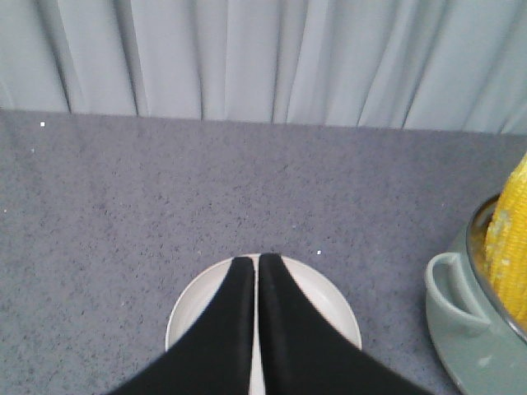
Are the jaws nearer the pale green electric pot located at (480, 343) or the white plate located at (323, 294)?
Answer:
the pale green electric pot
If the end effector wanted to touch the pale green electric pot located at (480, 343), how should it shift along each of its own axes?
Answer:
19.1 cm to the right, 18.0 cm down, 16.4 cm forward
